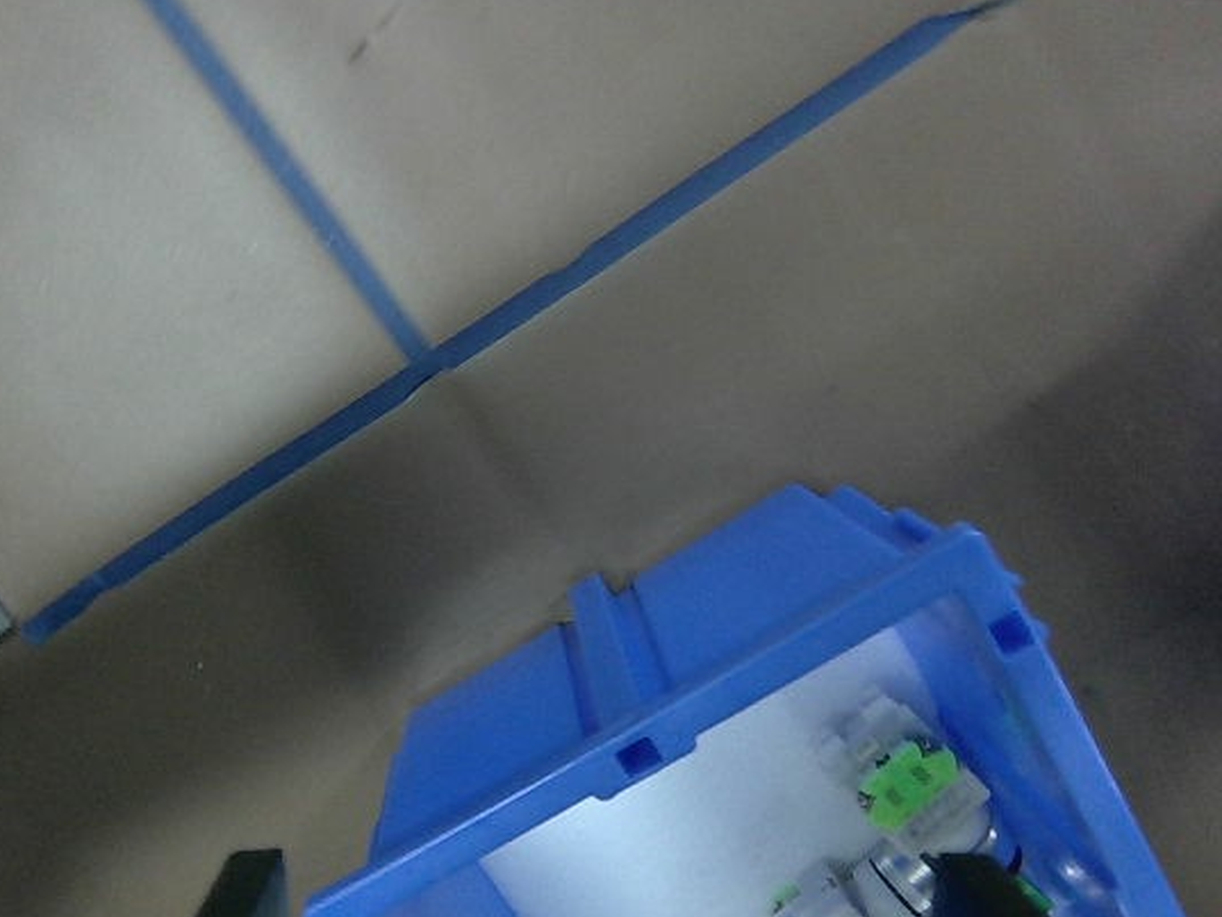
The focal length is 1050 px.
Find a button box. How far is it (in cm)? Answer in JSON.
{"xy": [676, 740], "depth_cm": 27.0}
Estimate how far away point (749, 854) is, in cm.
41.2
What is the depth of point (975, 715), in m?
0.336
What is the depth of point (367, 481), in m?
0.391
